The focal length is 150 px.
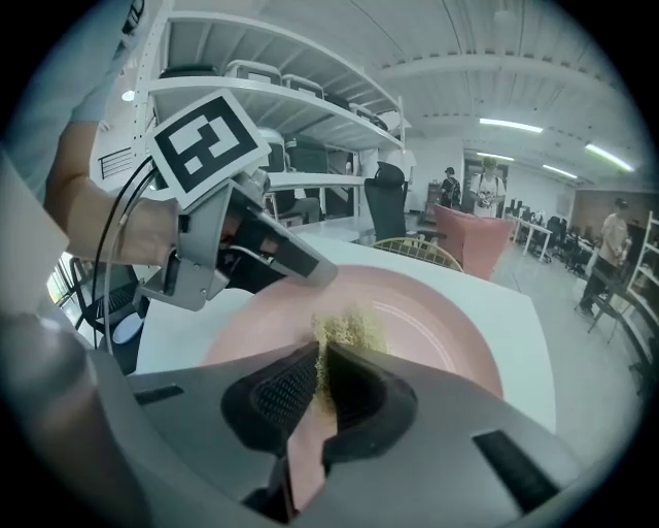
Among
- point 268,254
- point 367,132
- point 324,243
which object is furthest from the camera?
point 367,132

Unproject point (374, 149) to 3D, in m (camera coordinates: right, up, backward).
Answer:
(0.532, 1.306, -1.441)

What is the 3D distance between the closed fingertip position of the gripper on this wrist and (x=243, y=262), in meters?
0.103

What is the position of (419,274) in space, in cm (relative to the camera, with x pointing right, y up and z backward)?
(21.2, -1.7, -32.2)

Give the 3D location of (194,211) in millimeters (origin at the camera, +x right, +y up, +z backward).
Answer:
(-78, 33, -73)

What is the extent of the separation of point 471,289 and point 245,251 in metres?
0.395

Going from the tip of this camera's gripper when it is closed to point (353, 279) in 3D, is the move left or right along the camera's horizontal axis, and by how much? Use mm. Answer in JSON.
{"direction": "right", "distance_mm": 39}

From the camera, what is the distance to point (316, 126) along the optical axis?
872 mm

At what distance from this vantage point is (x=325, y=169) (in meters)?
0.870

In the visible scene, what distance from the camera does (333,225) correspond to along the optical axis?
58.63 inches

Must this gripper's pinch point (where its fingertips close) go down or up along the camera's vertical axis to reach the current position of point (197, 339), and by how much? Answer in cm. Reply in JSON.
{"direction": "down", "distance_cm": 6.8}

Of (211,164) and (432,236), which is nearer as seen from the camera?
(211,164)

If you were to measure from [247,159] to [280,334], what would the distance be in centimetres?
15.8

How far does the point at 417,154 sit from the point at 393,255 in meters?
5.032

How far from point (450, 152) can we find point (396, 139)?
3748mm

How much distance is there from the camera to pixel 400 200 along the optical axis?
3.744ft

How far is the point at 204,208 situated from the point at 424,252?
0.732 meters

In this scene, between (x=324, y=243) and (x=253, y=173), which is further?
(x=324, y=243)

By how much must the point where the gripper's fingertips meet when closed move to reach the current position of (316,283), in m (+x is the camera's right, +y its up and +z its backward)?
(-0.003, 0.037, -0.052)

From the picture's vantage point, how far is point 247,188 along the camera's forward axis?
0.292 feet

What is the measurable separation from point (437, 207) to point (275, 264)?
1.422 metres

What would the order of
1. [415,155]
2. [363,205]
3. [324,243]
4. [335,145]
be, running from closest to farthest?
[324,243] < [335,145] < [363,205] < [415,155]

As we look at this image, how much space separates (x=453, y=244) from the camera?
1.044m

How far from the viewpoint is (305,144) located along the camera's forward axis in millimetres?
723

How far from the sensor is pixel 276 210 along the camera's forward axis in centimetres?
148.9

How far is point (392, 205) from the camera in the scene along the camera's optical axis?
108.8 centimetres

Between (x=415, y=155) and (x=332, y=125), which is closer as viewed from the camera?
(x=332, y=125)
